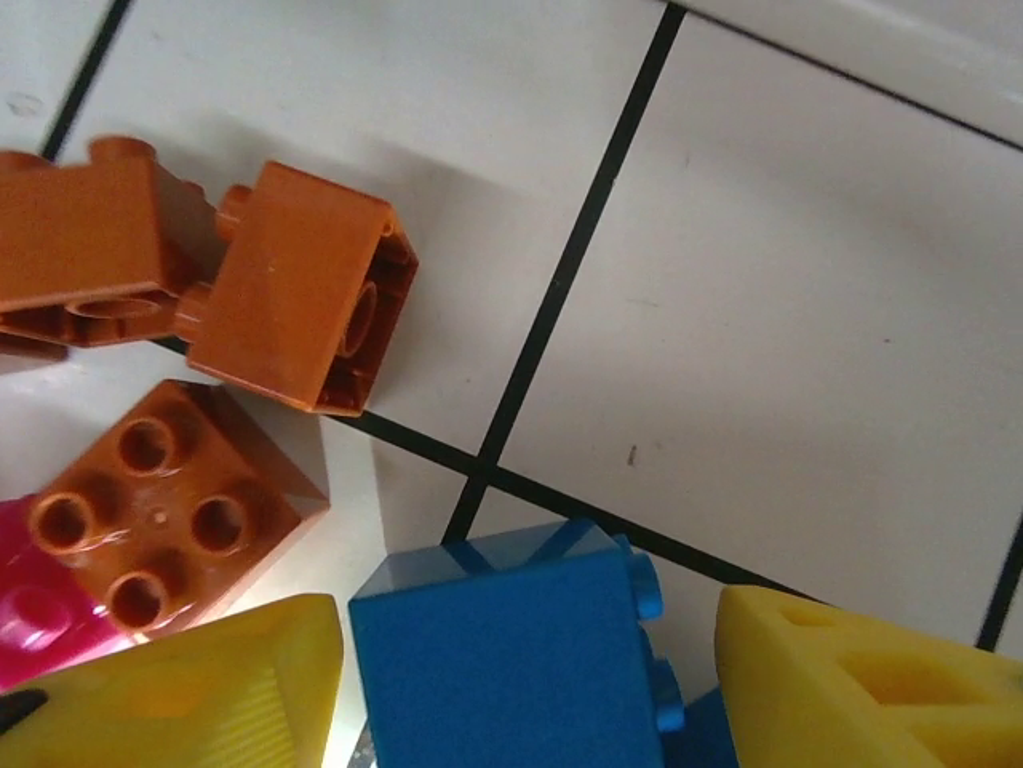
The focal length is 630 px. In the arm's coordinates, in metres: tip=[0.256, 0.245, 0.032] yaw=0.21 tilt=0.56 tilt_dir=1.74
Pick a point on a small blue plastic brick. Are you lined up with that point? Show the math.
Small blue plastic brick: pixel (502, 647)
Where the gripper would land: (524, 624)
Offset right in the image ~ -0.003 m
Offset up in the image ~ 0.000 m
Image right, in the arm's axes = (cos(yaw), sin(yaw)) = (cos(0.21), sin(0.21)) = (0.978, 0.208)
Image up, in the arm's axes = (-sin(yaw), cos(yaw)) = (-0.208, 0.978)
Move = offset right * image right + offset up * image up = -0.003 * (0.978, 0.208) + 0.000 * (-0.208, 0.978) = (-0.003, -0.001) m
Target = tip + move = (0.256, 0.245) + (-0.003, -0.001) = (0.253, 0.244) m
Length of the move = sqrt((-0.003)**2 + (-0.001)**2) = 0.003 m
Lined up (within 0.02 m)? 0.003 < 0.02, so yes
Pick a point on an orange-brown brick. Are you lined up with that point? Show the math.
Orange-brown brick: pixel (183, 503)
Where the gripper would land: (524, 624)
Offset right in the image ~ -0.052 m
Offset up in the image ~ 0.018 m
Image right, in the arm's axes = (cos(yaw), sin(yaw)) = (cos(0.21), sin(0.21)) = (0.978, 0.208)
Image up, in the arm's axes = (-sin(yaw), cos(yaw)) = (-0.208, 0.978)
Move = offset right * image right + offset up * image up = -0.052 * (0.978, 0.208) + 0.018 * (-0.208, 0.978) = (-0.055, 0.007) m
Target = tip + move = (0.256, 0.245) + (-0.055, 0.007) = (0.201, 0.252) m
Length of the move = sqrt((-0.055)**2 + 0.007**2) = 0.055 m
Lined up (within 0.02 m)? 0.055 >= 0.02, so no
